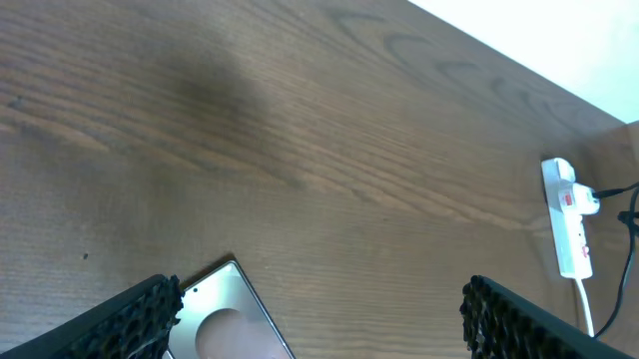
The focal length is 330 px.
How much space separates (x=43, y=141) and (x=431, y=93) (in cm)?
46.3

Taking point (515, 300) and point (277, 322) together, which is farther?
point (277, 322)

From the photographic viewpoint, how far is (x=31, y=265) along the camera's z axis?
0.746 ft

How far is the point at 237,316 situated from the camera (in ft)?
0.924

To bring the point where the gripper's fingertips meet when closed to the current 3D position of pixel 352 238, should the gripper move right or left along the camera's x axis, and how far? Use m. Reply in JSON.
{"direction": "right", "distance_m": 0.035}

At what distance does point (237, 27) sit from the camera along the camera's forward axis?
1.173 feet

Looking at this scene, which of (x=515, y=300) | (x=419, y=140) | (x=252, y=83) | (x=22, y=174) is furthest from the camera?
(x=419, y=140)

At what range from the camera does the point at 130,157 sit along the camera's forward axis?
0.901ft

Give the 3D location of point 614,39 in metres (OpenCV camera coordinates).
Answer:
(0.531, -0.256, 0.584)

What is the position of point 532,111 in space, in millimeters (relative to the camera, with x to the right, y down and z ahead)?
(410, -134, 627)

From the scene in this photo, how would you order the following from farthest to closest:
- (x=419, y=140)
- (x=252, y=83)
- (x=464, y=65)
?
(x=464, y=65), (x=419, y=140), (x=252, y=83)

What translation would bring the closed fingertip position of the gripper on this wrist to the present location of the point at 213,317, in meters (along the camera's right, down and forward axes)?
(-0.090, 0.082, 0.175)

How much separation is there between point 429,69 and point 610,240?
0.530m

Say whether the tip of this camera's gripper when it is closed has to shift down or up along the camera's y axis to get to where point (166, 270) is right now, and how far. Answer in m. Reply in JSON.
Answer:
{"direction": "down", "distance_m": 0.042}

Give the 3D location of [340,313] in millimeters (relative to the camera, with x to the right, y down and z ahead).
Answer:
(19, 137, 331)

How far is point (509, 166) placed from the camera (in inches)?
21.28

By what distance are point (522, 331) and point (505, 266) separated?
47.0 cm

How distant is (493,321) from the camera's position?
0.080 m

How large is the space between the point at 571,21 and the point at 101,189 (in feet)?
2.393

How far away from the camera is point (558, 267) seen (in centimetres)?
53.5

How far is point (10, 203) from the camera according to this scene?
0.231 metres

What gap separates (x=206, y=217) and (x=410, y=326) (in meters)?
0.256

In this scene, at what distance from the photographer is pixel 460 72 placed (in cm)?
54.2

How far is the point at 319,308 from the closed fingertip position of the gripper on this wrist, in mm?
245

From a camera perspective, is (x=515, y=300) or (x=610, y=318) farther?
(x=610, y=318)

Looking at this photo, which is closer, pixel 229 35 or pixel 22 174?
pixel 22 174

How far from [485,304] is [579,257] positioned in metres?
0.588
